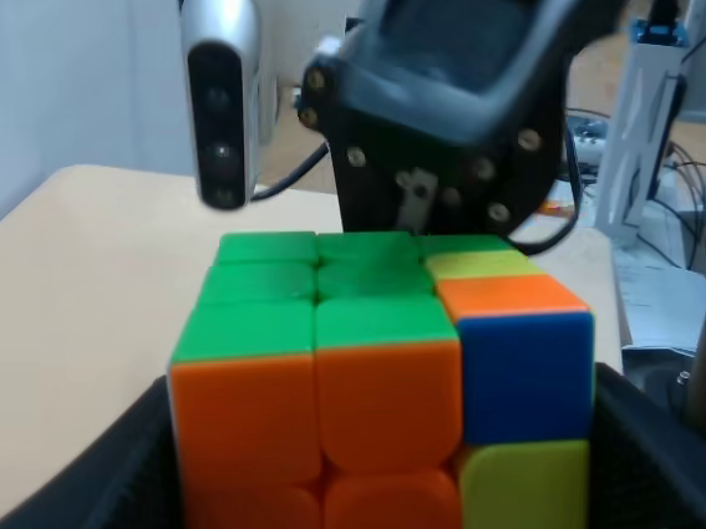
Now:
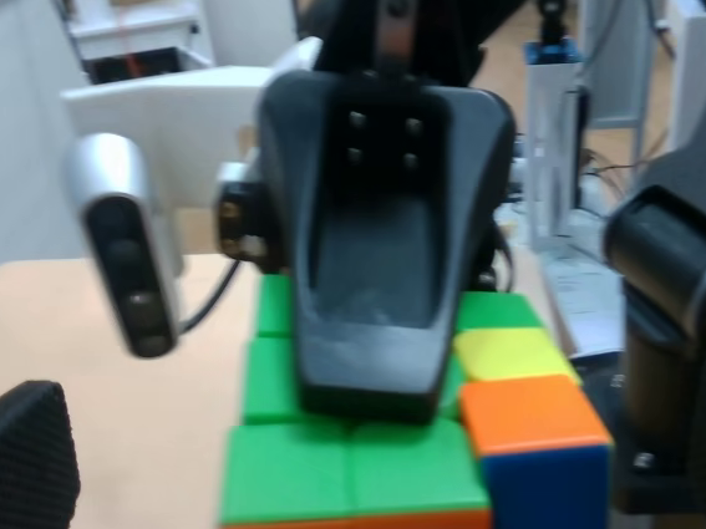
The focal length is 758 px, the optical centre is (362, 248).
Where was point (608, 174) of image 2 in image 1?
[688, 170]
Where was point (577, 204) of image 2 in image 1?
[651, 195]
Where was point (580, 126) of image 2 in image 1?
[672, 114]
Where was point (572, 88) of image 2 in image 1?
[672, 74]
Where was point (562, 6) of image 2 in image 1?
out of view
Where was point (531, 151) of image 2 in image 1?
[615, 135]
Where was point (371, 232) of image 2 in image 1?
moved
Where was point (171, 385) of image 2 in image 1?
hidden
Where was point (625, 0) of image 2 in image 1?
out of view
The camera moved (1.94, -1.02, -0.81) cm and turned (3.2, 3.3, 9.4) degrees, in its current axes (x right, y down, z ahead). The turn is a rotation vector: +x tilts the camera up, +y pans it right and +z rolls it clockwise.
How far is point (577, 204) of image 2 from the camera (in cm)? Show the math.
Match in image 1: (651, 195)
Lens distortion: small
With the camera's turn undone = (651, 195) rotated by (-3.2, -3.3, -9.4) degrees = (592, 196)
Shift in x = 592 - 577 = 15 px
Pixels from centre = 592 - 362 = 230 px
Depth = (focal length × move right - pixels from centre × move ahead) / shift = (758 × 1.94 - 230 × (-0.81)) / 15 = (1470.52 - (-186.3)) / 15 = 1656.82 / 15 = 110.5 cm
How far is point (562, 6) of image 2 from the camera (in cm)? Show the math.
Match in image 1: out of view, so can't triangulate
Estimated depth ≈ 97.6 cm
